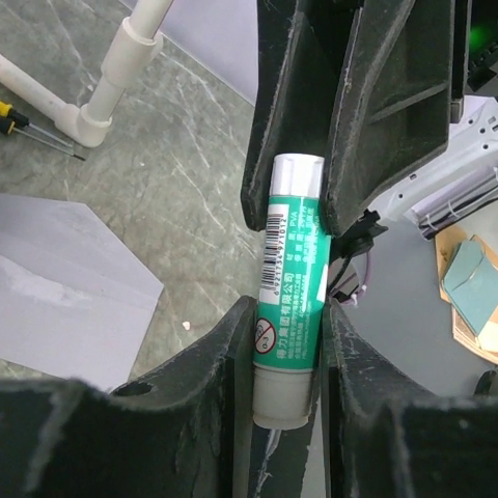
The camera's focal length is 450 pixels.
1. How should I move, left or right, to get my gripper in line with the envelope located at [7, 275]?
Looks like left.
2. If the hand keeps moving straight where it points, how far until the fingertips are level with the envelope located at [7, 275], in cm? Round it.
That'd be 16 centimeters.
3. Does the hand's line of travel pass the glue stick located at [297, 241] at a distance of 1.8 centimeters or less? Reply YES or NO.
NO
